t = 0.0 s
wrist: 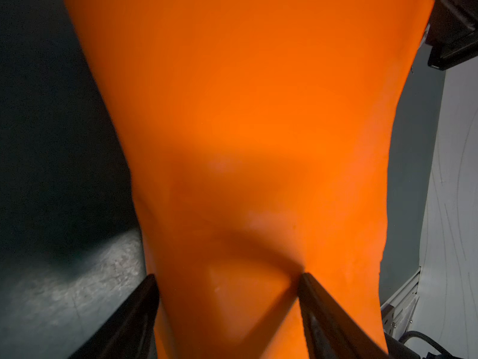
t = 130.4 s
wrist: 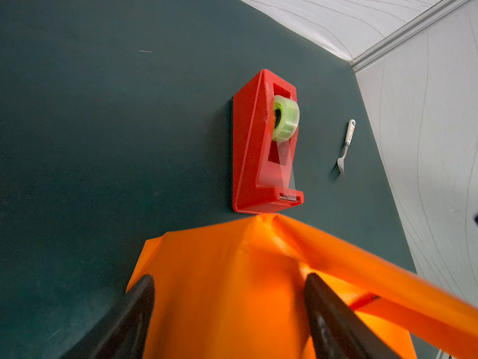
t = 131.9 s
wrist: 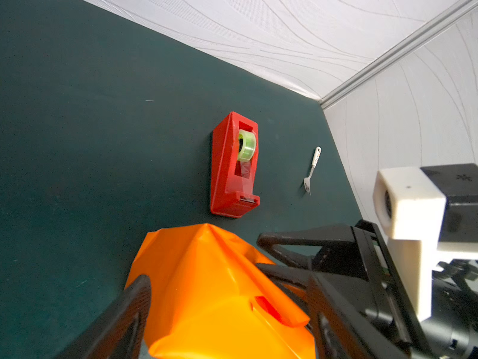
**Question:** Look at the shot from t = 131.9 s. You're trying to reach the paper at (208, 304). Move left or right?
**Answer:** For the paper at (208, 304), it's left.

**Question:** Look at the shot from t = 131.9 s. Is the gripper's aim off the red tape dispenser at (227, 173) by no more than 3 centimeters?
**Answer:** no

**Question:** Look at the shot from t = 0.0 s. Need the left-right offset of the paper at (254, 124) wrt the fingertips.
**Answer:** Probably 0.8 centimeters to the right.

